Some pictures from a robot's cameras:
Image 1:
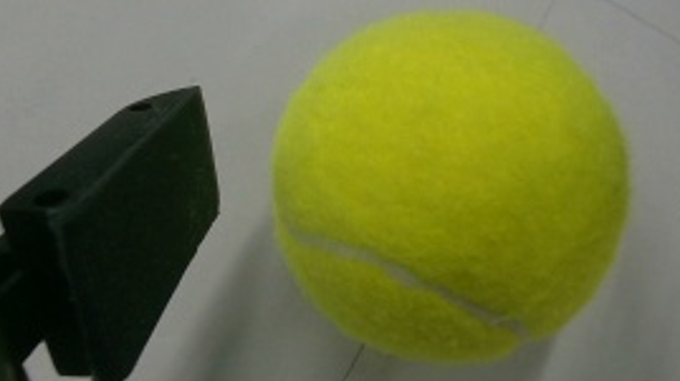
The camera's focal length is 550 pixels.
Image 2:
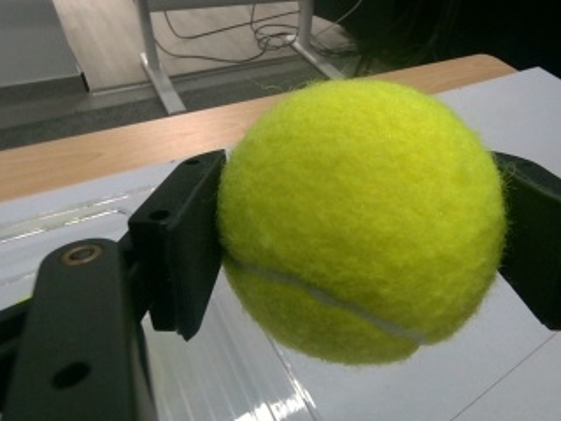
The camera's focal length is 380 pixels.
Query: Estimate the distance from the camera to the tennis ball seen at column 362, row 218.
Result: 76 mm
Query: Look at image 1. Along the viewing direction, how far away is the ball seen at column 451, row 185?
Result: 76 mm
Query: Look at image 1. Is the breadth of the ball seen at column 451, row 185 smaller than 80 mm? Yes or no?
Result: Yes
